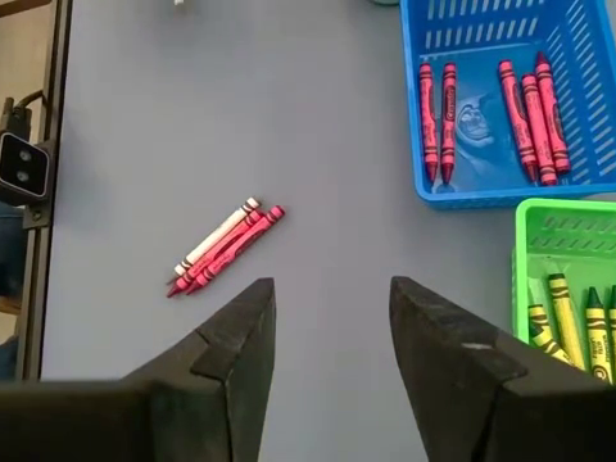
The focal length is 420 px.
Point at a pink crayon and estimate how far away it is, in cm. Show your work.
Location: (229, 256)
Opposite edges: (187, 293), (281, 208)
Span in the image = √((281 - 187)² + (293 - 208)²) = 127 px
Real span ≈ 9.1 cm
Depth = focal length × real span / span in the image = 420 × 9.1 / 127 = 30.1 cm
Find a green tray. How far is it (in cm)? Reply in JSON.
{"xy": [580, 236], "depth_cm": 23.3}
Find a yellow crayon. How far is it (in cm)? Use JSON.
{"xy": [560, 293], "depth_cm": 24.3}
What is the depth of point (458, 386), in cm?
7.1
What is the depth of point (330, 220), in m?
0.295
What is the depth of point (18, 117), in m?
0.346
